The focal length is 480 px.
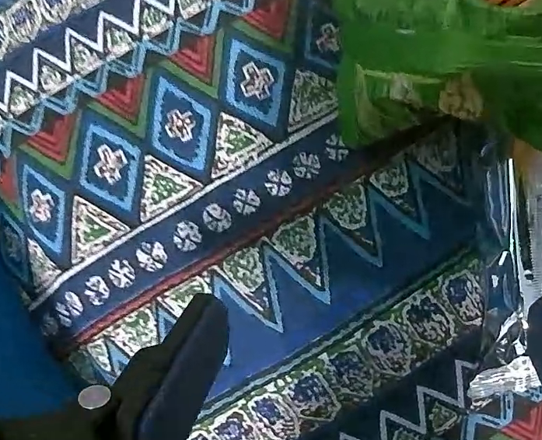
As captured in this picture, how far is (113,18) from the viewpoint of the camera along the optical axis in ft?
0.63

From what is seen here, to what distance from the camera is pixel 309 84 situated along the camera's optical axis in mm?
188

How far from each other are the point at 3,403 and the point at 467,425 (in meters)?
0.18

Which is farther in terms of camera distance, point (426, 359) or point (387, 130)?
point (426, 359)

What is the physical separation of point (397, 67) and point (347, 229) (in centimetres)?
7.5

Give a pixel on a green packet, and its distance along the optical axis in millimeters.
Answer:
(503,54), 104 millimeters

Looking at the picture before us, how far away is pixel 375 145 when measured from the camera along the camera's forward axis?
0.610 ft

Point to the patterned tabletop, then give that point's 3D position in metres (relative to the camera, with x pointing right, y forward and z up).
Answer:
(192, 131), at (-0.032, 0.190, 0.035)

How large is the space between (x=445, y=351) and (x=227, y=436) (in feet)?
0.31

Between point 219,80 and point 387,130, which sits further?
point 219,80

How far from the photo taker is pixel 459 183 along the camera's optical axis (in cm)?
18.1

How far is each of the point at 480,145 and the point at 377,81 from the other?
0.206 ft

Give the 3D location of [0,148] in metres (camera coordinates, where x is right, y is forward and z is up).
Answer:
(-0.128, 0.195, 0.028)

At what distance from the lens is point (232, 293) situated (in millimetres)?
185

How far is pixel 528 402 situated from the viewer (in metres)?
0.16

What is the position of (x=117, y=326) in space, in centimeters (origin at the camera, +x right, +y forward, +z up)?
(-6.3, 18.4, -4.3)

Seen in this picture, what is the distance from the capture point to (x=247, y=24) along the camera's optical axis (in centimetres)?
19.1

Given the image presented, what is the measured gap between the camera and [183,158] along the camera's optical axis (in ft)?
0.62

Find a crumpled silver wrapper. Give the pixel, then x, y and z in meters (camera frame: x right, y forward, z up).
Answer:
(526, 263), at (0.089, 0.151, -0.017)

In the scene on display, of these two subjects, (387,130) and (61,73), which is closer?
(387,130)
